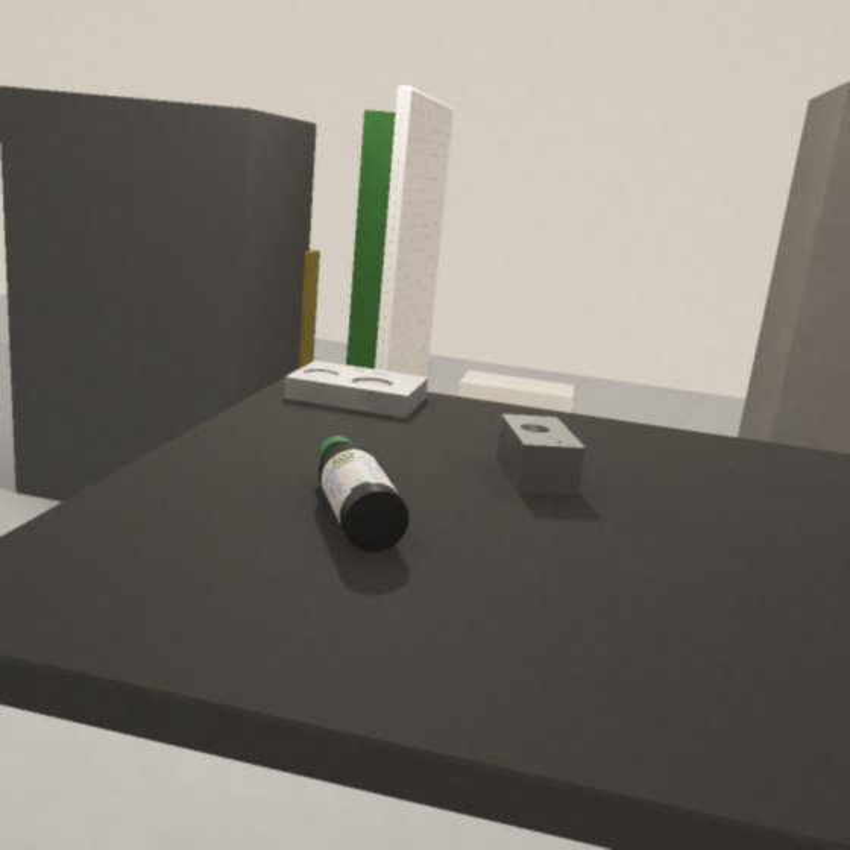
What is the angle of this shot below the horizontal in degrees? 17
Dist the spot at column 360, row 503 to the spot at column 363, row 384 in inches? 15
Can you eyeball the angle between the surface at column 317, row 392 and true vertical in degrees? 0
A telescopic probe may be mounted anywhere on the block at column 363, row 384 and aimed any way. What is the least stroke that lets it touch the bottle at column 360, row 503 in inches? 8
